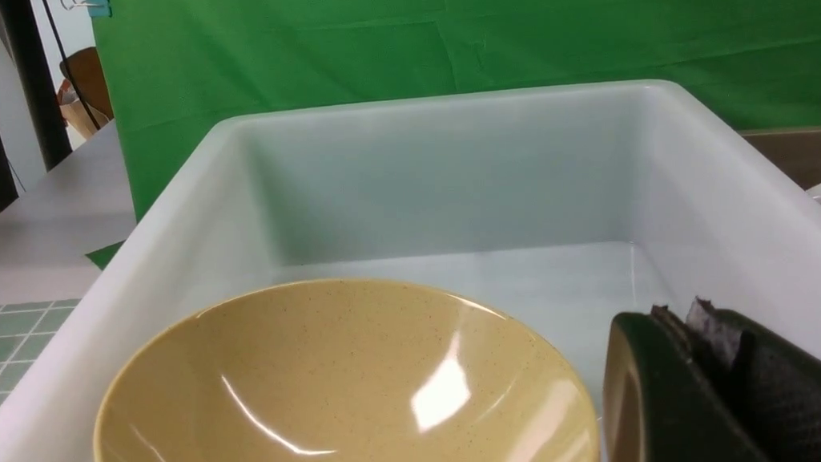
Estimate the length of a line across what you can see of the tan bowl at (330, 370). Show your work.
Real span ≈ 22.0 cm
Opposite edges: (122, 370), (573, 370)
Span in the image = 573 - 122 = 451 px
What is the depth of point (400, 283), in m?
0.438
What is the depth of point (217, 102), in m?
0.681
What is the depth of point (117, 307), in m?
0.384
